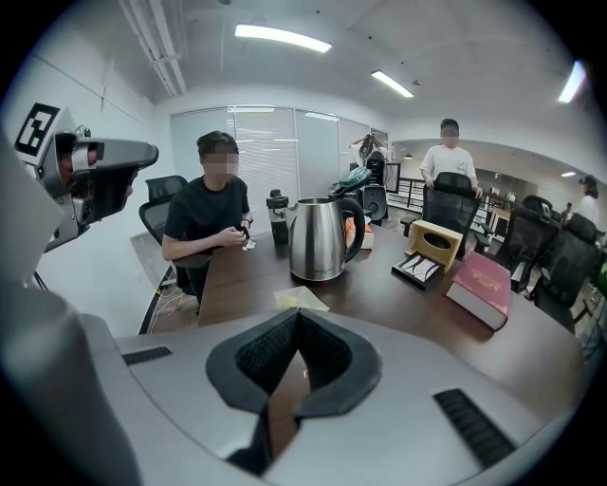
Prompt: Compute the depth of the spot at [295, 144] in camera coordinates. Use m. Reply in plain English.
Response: The distance from the camera to the spot at [295, 144] is 2.5 m.

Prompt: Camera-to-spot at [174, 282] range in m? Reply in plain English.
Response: The spot at [174, 282] has a depth from the camera of 1.4 m.

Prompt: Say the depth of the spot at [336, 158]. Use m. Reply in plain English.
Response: The distance from the camera to the spot at [336, 158] is 3.0 m.

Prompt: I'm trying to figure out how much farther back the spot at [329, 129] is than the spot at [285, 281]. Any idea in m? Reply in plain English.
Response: In this image, the spot at [329, 129] is behind the spot at [285, 281] by roughly 2.3 m.

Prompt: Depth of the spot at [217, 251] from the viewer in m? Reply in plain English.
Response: The estimated depth of the spot at [217, 251] from the camera is 0.6 m.

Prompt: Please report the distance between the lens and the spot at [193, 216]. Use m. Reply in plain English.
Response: Judging by eye, the spot at [193, 216] is 0.6 m from the camera.

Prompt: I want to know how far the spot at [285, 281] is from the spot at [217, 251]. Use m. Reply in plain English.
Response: The vector from the spot at [285, 281] to the spot at [217, 251] has a length of 0.4 m.

